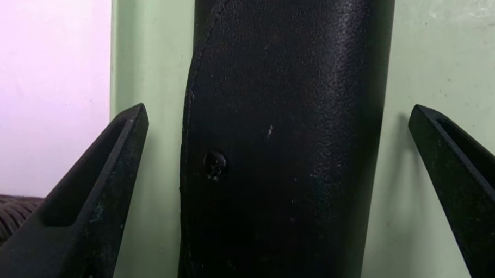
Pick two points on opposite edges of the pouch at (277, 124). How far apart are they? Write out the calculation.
Physical size ≈ 6.8 cm
Edges: (183, 115), (380, 134)
Size in the image = √((380 − 183)² + (134 − 115)²) = 198 px
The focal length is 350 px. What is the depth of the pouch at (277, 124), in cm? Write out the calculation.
Depth = focal length × physical size / size in the image = 350 × 6.8 / 198 = 12.0 cm
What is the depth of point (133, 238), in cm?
16.4
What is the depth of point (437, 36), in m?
0.127
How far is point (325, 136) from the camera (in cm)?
10.8
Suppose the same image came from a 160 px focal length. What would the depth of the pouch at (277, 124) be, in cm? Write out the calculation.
Depth = focal length × physical size / size in the image = 160 × 6.8 / 198 = 5.5 cm
